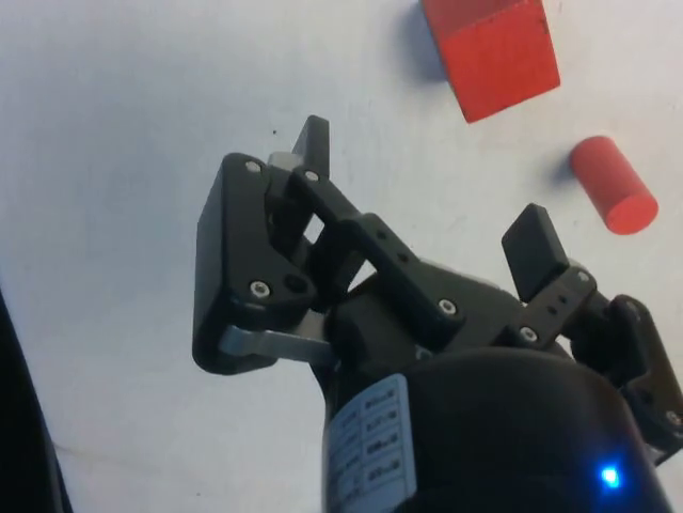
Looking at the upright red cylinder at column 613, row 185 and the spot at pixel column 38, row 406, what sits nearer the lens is the upright red cylinder at column 613, row 185.
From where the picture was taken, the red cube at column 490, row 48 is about 0.305 m away.
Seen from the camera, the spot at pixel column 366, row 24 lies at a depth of 0.344 m.
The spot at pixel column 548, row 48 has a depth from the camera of 0.307 m.
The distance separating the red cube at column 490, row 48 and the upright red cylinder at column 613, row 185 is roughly 0.120 m.
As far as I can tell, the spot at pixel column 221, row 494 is 0.648 m from the camera.
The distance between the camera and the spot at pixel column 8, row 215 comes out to 0.408 m.
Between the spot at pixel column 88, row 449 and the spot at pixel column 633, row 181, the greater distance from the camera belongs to the spot at pixel column 88, row 449.
